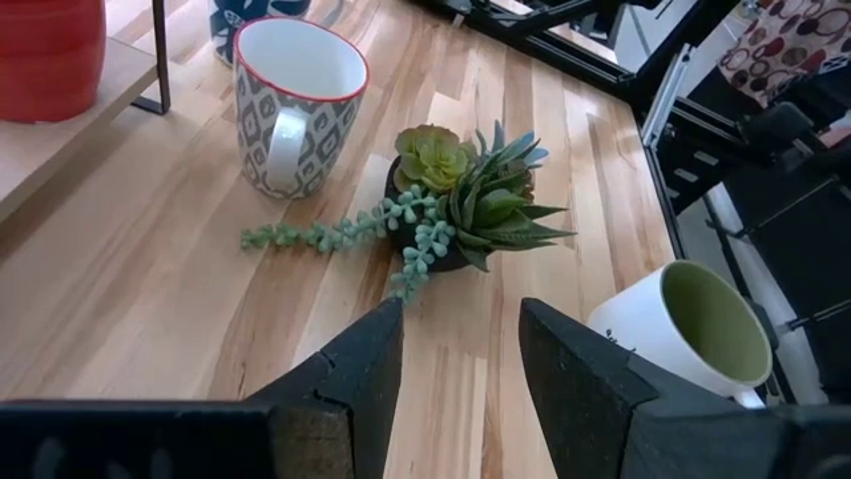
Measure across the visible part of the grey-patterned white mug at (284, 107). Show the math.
Real size ~ 7.6 cm
Opposite edges: (237, 107), (358, 107)
Size in pixels = 358 - 237 = 121 px
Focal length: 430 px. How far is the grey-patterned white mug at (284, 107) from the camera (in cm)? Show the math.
Depth = focal length * real size / size in pixels = 430 * 7.6 / 121 = 27.0 cm
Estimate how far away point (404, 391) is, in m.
0.280
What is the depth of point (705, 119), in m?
0.717
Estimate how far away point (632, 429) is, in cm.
6.1
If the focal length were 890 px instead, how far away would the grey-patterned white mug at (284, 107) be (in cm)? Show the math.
Depth = focal length * real size / size in pixels = 890 * 7.6 / 121 = 55.9 cm
